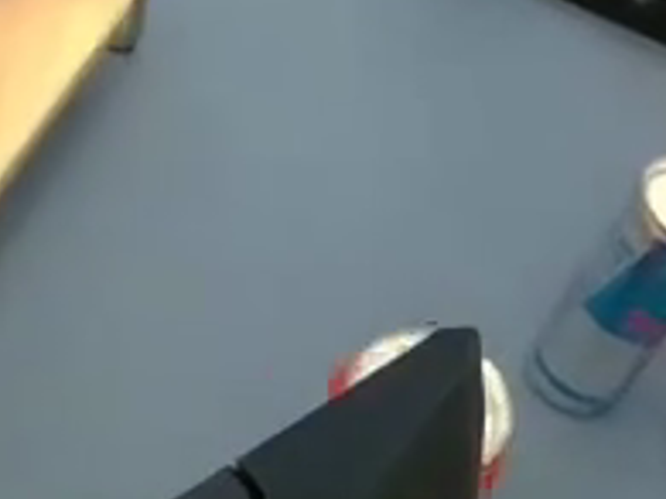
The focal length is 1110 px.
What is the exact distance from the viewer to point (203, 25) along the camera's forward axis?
2.121 feet

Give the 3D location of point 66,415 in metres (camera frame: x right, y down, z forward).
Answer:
(-0.101, 0.065, 0.482)

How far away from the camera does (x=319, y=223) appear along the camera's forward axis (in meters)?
0.579

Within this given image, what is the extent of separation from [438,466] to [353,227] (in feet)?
1.626

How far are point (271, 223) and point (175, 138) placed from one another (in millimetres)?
67

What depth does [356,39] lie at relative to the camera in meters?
0.678

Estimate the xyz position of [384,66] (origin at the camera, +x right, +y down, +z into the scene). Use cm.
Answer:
(3.2, -10.9, 67.0)

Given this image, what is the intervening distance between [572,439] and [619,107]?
267 millimetres

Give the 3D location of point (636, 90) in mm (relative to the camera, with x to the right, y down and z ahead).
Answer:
(206, -108, 731)

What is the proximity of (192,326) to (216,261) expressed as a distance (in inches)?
1.55

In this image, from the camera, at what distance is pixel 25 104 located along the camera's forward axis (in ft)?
1.707

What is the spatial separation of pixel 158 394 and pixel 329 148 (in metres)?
0.178

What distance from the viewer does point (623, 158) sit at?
2.224 feet

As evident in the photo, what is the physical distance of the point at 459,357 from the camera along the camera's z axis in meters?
0.100

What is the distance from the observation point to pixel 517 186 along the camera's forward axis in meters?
0.638

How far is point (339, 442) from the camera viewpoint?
0.082m

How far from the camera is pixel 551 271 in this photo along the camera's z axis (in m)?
0.601

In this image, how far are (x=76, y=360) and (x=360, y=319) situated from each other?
0.415 feet
